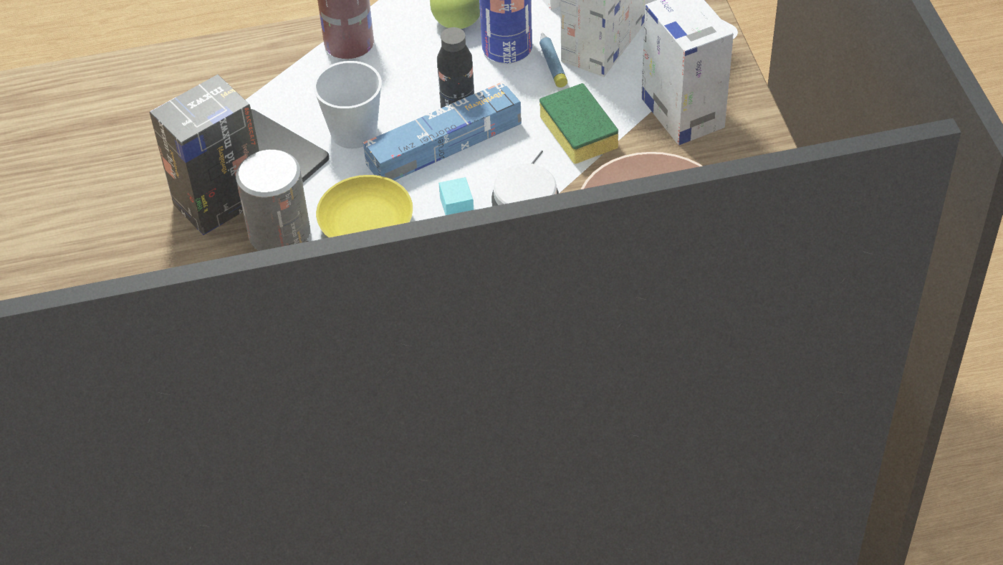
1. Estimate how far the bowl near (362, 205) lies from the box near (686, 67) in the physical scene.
Around 0.42 meters
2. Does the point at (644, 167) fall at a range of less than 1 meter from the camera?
No
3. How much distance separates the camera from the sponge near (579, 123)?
Around 2.15 meters
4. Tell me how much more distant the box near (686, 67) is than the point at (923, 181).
Around 0.35 meters
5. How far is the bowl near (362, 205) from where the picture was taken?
Around 2.11 meters
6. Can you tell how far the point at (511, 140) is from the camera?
Around 2.18 meters
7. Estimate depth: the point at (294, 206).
Around 2.02 meters
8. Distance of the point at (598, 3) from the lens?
Around 2.16 meters
